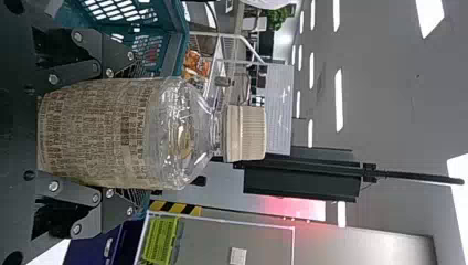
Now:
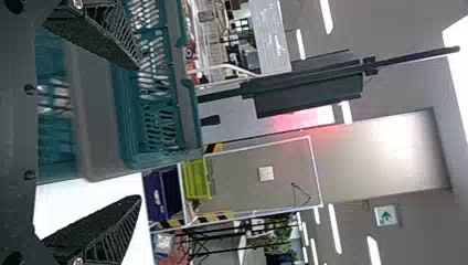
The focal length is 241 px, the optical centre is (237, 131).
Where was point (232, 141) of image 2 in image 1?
[212, 209]
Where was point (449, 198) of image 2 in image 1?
out of view
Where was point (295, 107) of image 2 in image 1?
[284, 193]
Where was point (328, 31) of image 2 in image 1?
[338, 128]
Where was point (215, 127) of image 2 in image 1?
[200, 188]
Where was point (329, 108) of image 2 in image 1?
[322, 204]
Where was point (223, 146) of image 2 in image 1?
[202, 211]
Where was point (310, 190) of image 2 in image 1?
out of view
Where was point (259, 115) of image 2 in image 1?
[246, 190]
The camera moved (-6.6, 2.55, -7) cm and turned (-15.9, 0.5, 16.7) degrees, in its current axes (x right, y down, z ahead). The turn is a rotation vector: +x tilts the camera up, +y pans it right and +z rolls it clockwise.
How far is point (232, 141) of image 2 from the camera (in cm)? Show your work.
Match in image 1: (212, 209)
Lens distortion: small
Corrected for the turn = (212, 209) rotated by (15.9, -0.5, -16.7) degrees = (224, 144)
Parallax in x = 224 − 232 = -8 px, too small to triangulate
Depth ≈ 231.7 cm
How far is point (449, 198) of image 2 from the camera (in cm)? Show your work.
Match in image 1: out of view, so can't triangulate
Depth ≈ 204.6 cm
